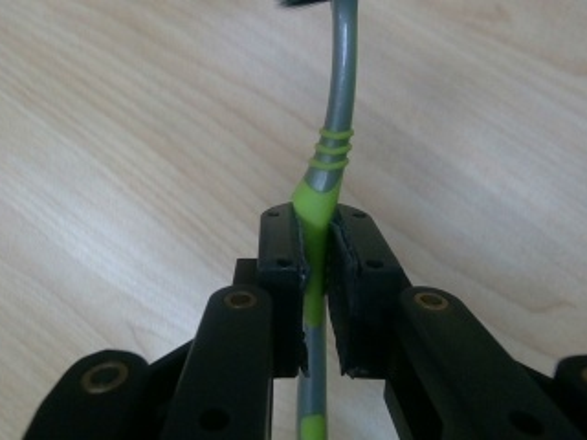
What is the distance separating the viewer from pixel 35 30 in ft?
0.641

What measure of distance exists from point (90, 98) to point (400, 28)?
0.511ft

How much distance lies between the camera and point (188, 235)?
0.188 metres

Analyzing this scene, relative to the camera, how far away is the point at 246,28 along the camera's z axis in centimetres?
19.5

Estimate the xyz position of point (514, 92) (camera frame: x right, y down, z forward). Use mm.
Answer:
(104, -60, 192)

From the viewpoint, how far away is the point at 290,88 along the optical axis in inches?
7.58

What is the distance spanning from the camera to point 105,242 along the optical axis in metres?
0.188

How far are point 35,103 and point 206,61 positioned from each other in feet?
0.292

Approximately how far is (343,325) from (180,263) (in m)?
0.123

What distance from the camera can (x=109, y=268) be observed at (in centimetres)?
18.7

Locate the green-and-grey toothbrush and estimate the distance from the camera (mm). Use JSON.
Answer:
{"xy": [325, 175], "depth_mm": 94}

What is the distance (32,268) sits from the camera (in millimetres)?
187

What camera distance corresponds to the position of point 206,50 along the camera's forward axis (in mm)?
194

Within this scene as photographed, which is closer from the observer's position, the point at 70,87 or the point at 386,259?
the point at 386,259

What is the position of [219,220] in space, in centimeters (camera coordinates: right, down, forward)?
(-3.6, 0.0, 18.8)

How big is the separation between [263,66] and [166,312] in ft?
0.417

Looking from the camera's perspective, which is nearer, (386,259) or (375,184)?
(386,259)
